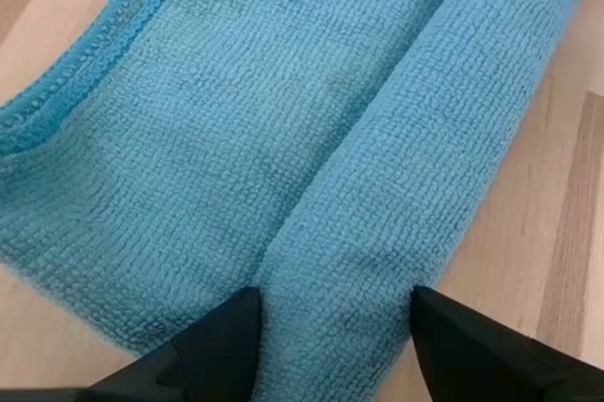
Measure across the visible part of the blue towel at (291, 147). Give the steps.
True size ≈ 11.8 cm
Edge pixels: (89, 28), (456, 244)
Apparent size = √((456 - 89)² + (244 - 28)²) = 426 px
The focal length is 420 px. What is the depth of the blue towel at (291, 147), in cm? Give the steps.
Depth = focal length · true size / apparent size = 420 · 11.8 / 426 = 11.6 cm
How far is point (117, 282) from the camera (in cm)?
10.5
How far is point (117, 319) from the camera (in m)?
0.103
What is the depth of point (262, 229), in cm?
11.3
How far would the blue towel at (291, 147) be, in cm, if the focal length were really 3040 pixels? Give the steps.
Depth = focal length · true size / apparent size = 3040 · 11.8 / 426 = 84.2 cm
